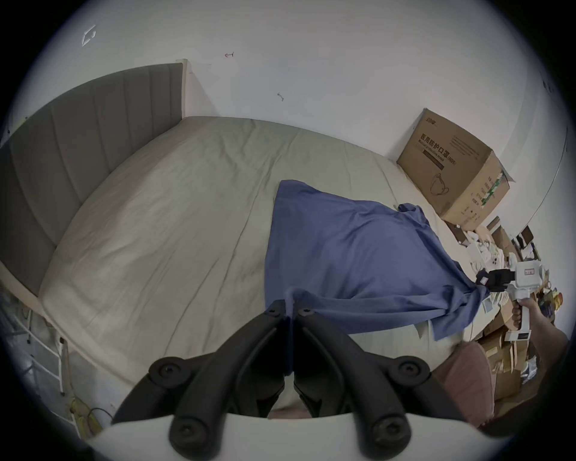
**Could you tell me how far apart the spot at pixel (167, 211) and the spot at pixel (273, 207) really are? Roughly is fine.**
About 0.25m apart.

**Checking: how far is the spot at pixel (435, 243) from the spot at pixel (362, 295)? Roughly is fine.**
approx 0.39m

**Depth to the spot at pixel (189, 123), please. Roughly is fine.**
I'd say 0.70m.

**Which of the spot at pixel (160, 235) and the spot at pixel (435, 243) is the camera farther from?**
The spot at pixel (435, 243), I'd say.

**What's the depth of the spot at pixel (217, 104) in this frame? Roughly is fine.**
That's 0.78m.

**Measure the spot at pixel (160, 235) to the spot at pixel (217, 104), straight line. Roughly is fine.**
Close to 0.92m.

